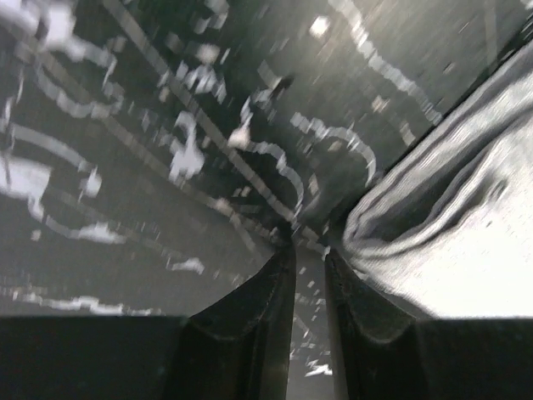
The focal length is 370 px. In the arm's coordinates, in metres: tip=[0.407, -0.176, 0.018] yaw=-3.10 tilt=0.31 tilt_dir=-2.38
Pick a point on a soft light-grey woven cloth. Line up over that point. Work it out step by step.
Soft light-grey woven cloth: at (517, 224)
Going straight down, the gripper lands at: (307, 248)
Error right in the picture ~ 0.093 m
Error up in the picture ~ 0.002 m
Picture right, in the arm's axes = (cos(yaw), sin(yaw)) = (cos(-3.10), sin(-3.10)) = (-0.999, -0.042)
Picture up, in the arm's axes = (-sin(yaw), cos(yaw)) = (0.042, -0.999)
Move = error right * picture right + error up * picture up = 0.093 * (-0.999, -0.042) + 0.002 * (0.042, -0.999) = (-0.093, -0.006) m
Target = tip + move = (0.407, -0.176) + (-0.093, -0.006) = (0.314, -0.182) m
Length of the move = sqrt((-0.093)**2 + (-0.006)**2) = 0.093 m
Lined up before the move (within 0.02 m)? 0.093 >= 0.02, so no
